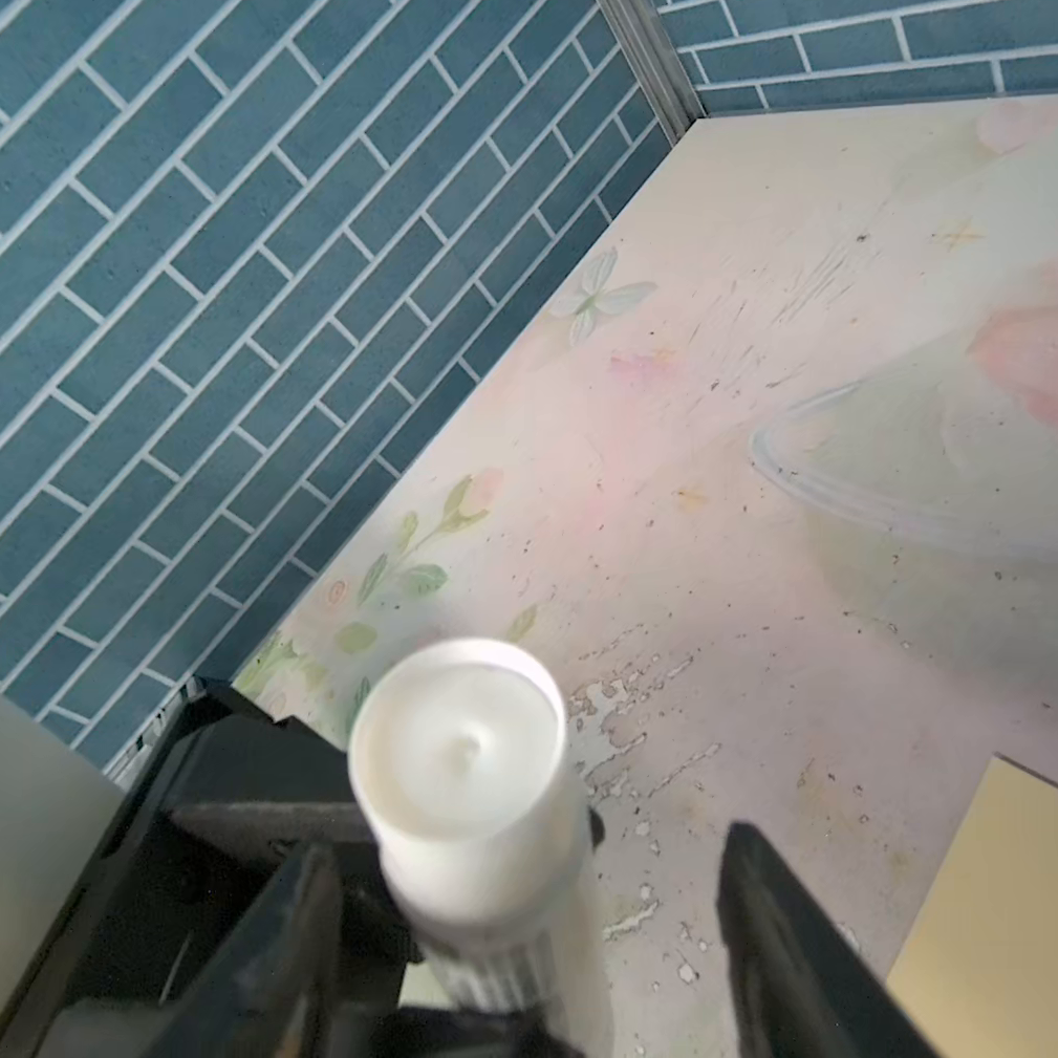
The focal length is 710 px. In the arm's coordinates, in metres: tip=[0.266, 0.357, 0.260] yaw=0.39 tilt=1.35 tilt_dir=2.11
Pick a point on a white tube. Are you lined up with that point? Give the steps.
White tube: at (460, 747)
Going straight down, the gripper lands at: (510, 865)
Offset right in the picture ~ 0.011 m (measured in the arm's xy plane; from this camera angle, the point appears left of the landing spot)
Offset up in the picture ~ 0.001 m
Picture right, in the arm's axes = (cos(yaw), sin(yaw)) = (cos(0.39), sin(0.39)) = (0.925, 0.380)
Picture up, in the arm's axes = (-sin(yaw), cos(yaw)) = (-0.380, 0.925)
Move = offset right * picture right + offset up * picture up = 0.011 * (0.925, 0.380) + 0.001 * (-0.380, 0.925) = (0.010, 0.005) m
Target = tip + move = (0.266, 0.357) + (0.010, 0.005) = (0.276, 0.362) m
Distance to move = sqrt(0.010**2 + 0.005**2) = 0.011 m
Lined up (within 0.02 m)? 0.011 < 0.02, so yes
